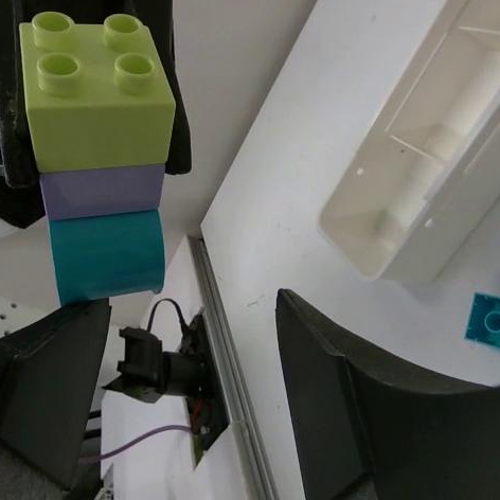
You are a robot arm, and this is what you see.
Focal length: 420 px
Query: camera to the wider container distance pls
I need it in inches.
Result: I'd estimate 12.9 in.
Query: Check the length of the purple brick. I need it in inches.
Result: I'd guess 1.2 in.
